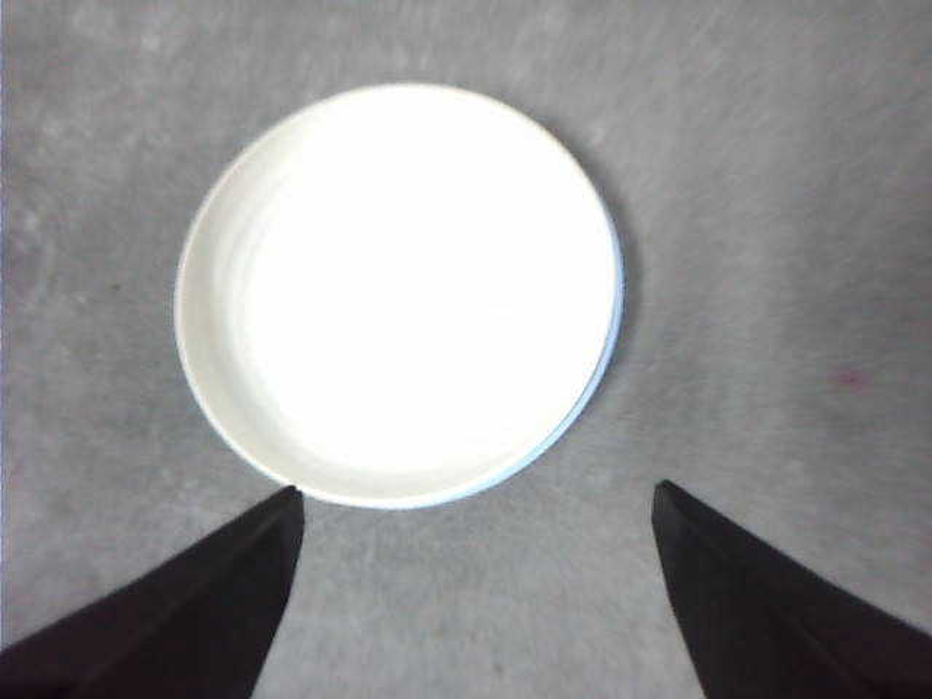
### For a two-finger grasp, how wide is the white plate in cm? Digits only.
21.8

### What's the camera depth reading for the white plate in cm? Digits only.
33.2

